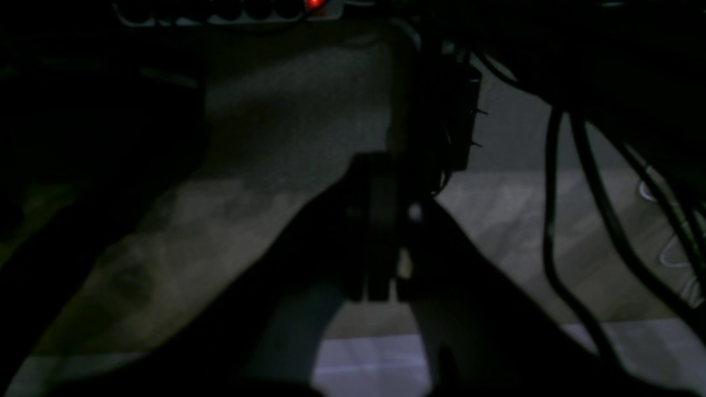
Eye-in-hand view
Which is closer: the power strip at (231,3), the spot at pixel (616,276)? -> The power strip at (231,3).
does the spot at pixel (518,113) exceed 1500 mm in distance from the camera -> nope
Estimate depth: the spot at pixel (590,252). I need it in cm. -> Looks like 90.2 cm.
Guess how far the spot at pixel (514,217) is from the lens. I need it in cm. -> The camera is 83.2 cm from the spot at pixel (514,217).
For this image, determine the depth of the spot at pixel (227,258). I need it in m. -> The camera is 0.867 m from the spot at pixel (227,258).
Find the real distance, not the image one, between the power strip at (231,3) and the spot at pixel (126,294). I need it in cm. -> That's roughly 79.6 cm.
